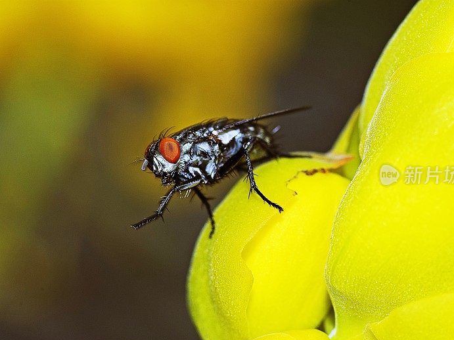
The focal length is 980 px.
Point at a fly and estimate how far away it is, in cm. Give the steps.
Position in the image: (210, 157)
Opposite edges: (131, 225), (309, 107)
Size in the image = √((309 - 131)² + (225 - 107)²) = 214 px
True size ≈ 1.0 cm
Depth = focal length × true size / size in the image = 980 × 1.0 / 214 = 4.6 cm
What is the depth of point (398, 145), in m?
0.033
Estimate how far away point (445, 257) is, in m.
0.033
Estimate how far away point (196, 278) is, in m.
0.039
